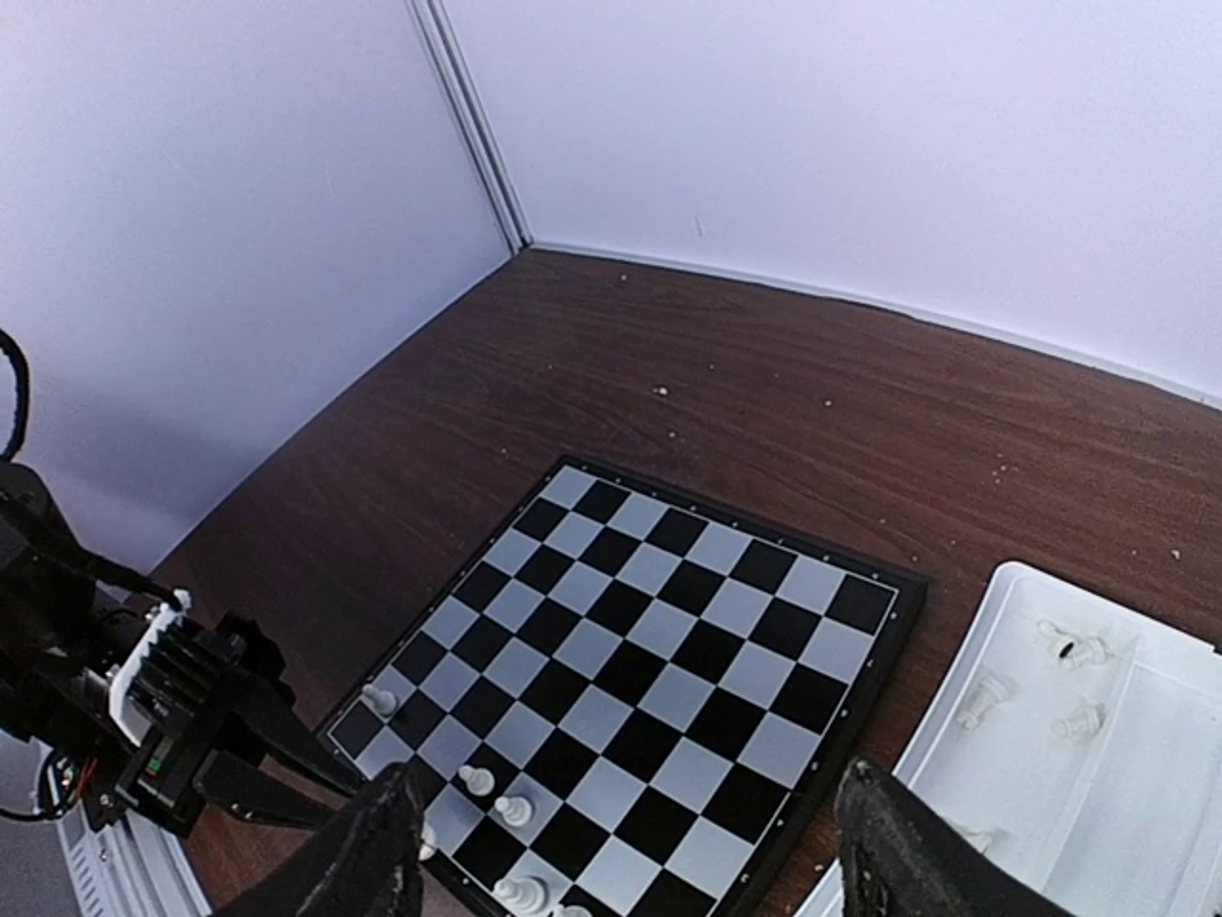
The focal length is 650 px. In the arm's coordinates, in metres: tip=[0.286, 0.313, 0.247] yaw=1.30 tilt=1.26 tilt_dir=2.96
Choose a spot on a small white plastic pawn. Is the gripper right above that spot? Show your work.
Small white plastic pawn: pixel (990, 692)
Spot straight below the gripper: below the image
Gap right in the image ≈ 0.133 m
Gap up in the image ≈ 0.094 m
Image right, in the arm's axes = (cos(yaw), sin(yaw)) = (cos(1.30), sin(1.30)) = (0.267, 0.964)
Image up, in the arm's axes = (-sin(yaw), cos(yaw)) = (-0.964, 0.267)
Move = gap right · image right + gap up · image up = 0.133 · (0.267, 0.964) + 0.094 · (-0.964, 0.267) = (-0.055, 0.153) m
Target = tip + move = (0.286, 0.313) + (-0.055, 0.153) = (0.231, 0.466) m
Length of the move = √((-0.055)² + 0.153²) = 0.163 m
Lined up (within 0.02 m)? 0.163 ≥ 0.02, so no
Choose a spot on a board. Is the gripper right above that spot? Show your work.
Board: pixel (659, 663)
Spot straight below the gripper: below the image
Gap right in the image ≈ -0.040 m
Gap up in the image ≈ 0.148 m
Image right, in the arm's axes = (cos(yaw), sin(yaw)) = (cos(1.30), sin(1.30)) = (0.267, 0.964)
Image up, in the arm's axes = (-sin(yaw), cos(yaw)) = (-0.964, 0.267)
Move = gap right · image right + gap up · image up = -0.040 · (0.267, 0.964) + 0.148 · (-0.964, 0.267) = (-0.153, 0.001) m
Target = tip + move = (0.286, 0.313) + (-0.153, 0.001) = (0.133, 0.314) m
Length of the move = √((-0.153)² + 0.001²) = 0.153 m
Lined up (within 0.02 m)? 0.153 ≥ 0.02, so no
